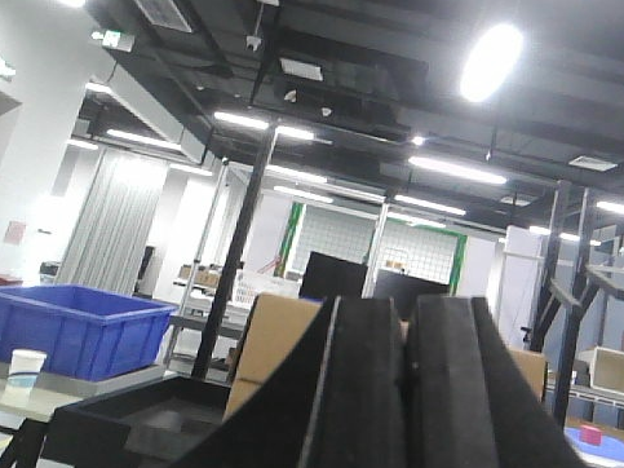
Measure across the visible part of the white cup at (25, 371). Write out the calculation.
Physical span ≈ 7.8 cm
Opposite edges: (22, 387), (30, 349)
Span in pixels = √((30 - 22)² + (387 - 349)²) = 39 px
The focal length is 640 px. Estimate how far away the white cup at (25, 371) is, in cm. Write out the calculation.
Depth = focal length × physical span / span in pixels = 640 × 7.8 / 39 = 128.0 cm
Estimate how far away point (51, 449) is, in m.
1.210
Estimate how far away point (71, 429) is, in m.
1.223
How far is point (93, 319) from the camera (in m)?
1.448
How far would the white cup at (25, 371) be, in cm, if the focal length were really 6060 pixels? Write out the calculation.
Depth = focal length × physical span / span in pixels = 6060 × 7.8 / 39 = 1212.0 cm
